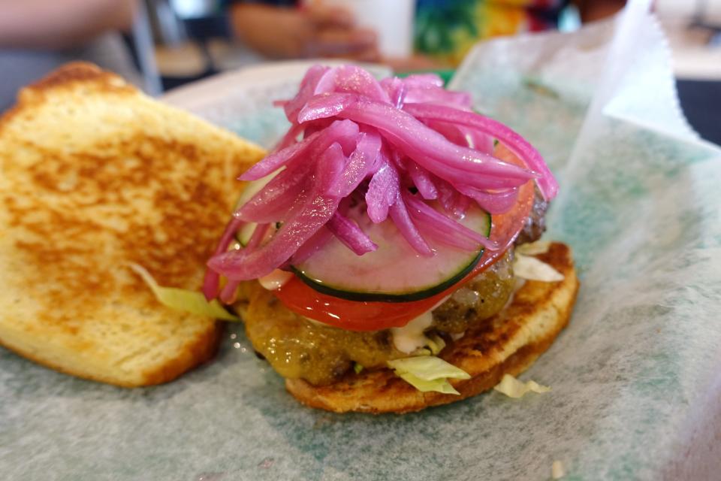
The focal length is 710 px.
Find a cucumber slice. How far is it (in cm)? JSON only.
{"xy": [390, 264], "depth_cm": 18.6}
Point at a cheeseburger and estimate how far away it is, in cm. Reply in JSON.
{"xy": [393, 246], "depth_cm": 18.8}
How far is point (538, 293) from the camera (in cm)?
21.8
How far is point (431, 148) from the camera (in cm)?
18.2
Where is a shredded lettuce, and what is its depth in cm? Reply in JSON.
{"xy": [184, 298], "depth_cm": 23.1}
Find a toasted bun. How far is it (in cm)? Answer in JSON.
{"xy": [466, 353], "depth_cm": 20.2}
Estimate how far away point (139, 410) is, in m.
0.210
